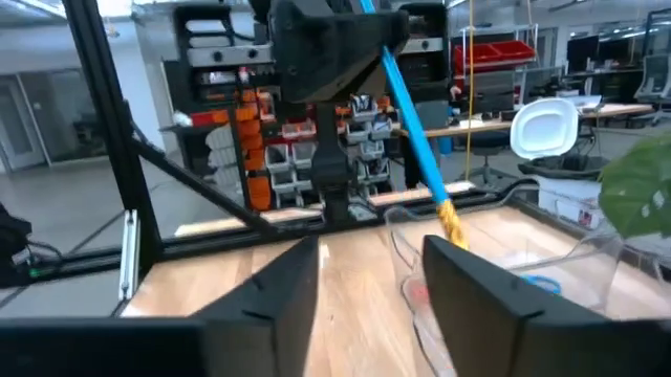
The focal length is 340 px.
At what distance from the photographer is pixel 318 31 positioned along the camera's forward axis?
0.184 meters

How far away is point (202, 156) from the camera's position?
369.8 cm

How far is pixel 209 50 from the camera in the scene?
0.191 metres

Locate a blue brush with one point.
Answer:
(413, 136)

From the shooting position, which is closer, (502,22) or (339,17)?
(339,17)

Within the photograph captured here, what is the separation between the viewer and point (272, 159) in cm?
241.2

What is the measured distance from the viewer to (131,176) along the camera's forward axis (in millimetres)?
576

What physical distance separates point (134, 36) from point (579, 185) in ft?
16.360

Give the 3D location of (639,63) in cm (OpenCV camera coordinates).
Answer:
(420.7, -176.6, 469.4)

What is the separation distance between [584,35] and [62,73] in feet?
22.572

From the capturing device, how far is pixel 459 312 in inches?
3.18

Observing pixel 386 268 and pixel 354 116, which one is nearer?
pixel 386 268

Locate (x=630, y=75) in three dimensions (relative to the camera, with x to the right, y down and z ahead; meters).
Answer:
(4.069, -1.582, 4.665)

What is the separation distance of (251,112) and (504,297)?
2533mm

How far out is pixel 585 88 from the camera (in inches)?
184.48

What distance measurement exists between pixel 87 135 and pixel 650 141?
568.4 cm

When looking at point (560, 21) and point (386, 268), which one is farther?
point (560, 21)

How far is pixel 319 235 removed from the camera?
671 mm
